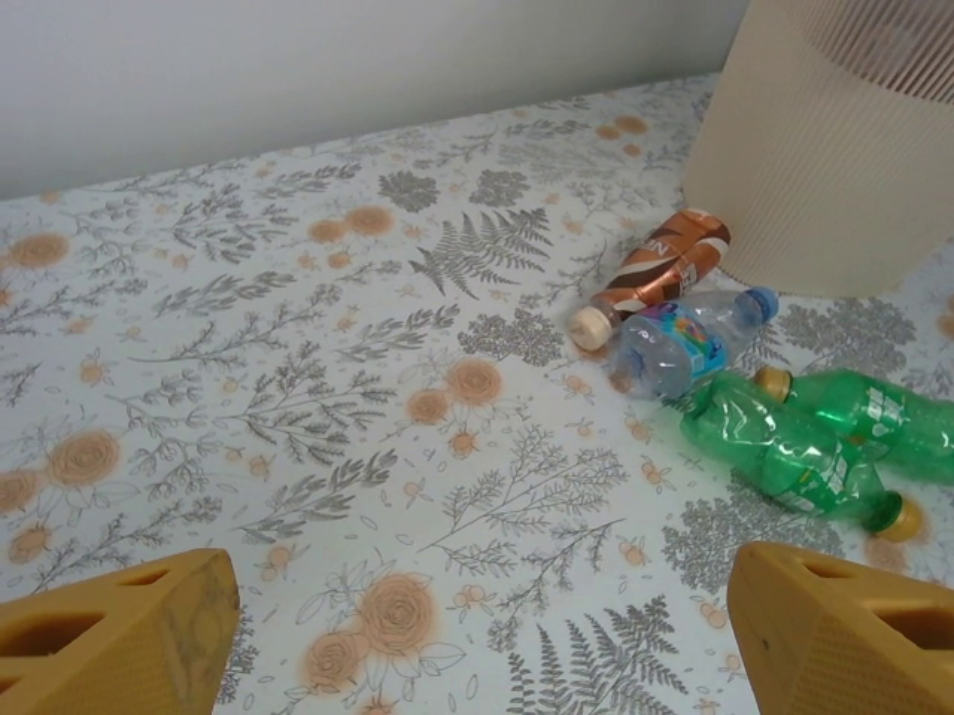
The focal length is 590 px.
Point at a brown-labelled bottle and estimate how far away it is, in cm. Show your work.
Pixel: (652, 274)
Edge pixels: (627, 257), (664, 301)
Apparent size = √((664 - 627)² + (301 - 257)²) = 57 px
Real size ≈ 4.7 cm
Depth = focal length × real size / apparent size = 590 × 4.7 / 57 = 48.6 cm
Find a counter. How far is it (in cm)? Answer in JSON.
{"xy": [300, 374], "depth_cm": 42.7}
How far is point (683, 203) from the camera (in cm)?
61.6
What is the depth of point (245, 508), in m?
0.364
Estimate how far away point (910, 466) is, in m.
0.418
